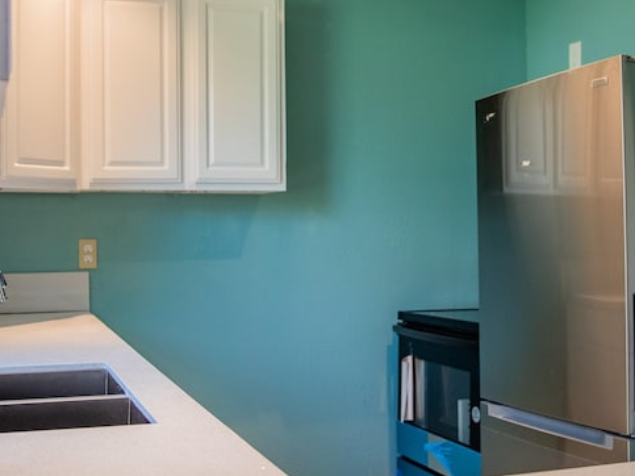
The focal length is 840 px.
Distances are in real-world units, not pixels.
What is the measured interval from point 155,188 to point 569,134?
138 centimetres

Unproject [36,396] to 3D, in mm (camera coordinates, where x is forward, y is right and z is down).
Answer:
(1918, -646, 364)

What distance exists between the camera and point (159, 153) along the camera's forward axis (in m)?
2.89

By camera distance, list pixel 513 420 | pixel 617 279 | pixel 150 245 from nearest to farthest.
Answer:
pixel 617 279
pixel 513 420
pixel 150 245

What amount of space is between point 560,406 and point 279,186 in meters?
1.24

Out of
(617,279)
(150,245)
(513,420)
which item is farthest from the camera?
(150,245)

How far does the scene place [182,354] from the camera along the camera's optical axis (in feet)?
10.6

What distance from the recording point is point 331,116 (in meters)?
3.45

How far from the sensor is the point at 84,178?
2828 mm

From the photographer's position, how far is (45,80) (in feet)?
8.71

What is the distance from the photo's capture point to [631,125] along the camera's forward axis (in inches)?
88.7

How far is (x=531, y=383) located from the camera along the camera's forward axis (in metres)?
2.57

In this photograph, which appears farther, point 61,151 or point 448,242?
point 448,242

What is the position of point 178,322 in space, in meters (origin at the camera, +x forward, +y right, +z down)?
(3.22, -0.54, 0.33)

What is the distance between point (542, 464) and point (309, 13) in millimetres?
1965

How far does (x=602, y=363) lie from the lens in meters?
2.31

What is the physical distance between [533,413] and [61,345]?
55.6 inches

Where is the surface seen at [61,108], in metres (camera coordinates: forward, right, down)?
(2.73, -0.83, -0.42)

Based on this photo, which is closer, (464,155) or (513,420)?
(513,420)

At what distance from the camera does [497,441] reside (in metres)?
2.73

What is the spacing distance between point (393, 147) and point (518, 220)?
1.02m

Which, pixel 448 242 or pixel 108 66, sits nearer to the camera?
pixel 108 66

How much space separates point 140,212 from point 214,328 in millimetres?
531
